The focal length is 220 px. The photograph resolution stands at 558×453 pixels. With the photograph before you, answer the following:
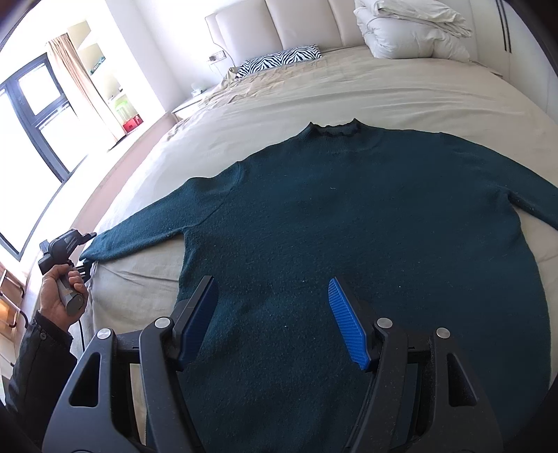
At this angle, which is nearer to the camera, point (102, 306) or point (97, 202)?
point (102, 306)

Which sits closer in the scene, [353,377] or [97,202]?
[353,377]

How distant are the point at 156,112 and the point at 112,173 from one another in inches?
35.53

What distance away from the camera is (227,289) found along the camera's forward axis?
0.807 ft

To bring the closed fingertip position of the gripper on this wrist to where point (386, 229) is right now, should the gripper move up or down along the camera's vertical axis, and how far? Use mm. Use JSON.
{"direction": "up", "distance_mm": 30}

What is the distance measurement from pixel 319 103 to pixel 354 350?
61.7cm

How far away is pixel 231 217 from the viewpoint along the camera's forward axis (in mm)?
326

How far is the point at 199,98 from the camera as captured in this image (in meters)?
1.524

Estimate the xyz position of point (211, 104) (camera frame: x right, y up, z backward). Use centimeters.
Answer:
(-30.8, 60.0, -93.5)

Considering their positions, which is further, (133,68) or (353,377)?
(133,68)

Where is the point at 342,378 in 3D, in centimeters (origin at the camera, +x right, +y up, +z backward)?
(6.0, -13.3, -14.4)

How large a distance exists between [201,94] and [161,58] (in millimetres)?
723

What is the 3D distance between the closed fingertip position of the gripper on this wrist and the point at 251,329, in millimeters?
105

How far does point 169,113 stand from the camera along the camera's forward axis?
65.73 inches

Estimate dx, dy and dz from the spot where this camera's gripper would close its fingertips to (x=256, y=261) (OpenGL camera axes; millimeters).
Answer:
(-20, -9, -129)

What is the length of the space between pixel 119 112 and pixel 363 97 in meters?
2.566

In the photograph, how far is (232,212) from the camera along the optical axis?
0.333 m

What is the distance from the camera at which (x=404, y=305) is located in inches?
6.54

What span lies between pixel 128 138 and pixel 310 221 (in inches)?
86.41

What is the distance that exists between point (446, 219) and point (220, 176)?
39.4 centimetres

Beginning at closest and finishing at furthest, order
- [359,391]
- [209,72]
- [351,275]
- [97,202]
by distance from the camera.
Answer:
[359,391], [351,275], [97,202], [209,72]

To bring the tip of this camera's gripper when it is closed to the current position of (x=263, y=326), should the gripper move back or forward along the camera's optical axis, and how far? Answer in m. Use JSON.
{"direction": "forward", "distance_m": 0.072}

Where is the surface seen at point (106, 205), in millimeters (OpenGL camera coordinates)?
(-1153, 131, -1166)

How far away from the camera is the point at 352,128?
36.8 cm

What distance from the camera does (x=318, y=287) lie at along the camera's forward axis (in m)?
0.210

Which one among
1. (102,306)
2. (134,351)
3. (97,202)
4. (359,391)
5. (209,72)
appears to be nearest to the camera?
(134,351)

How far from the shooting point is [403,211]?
0.761ft
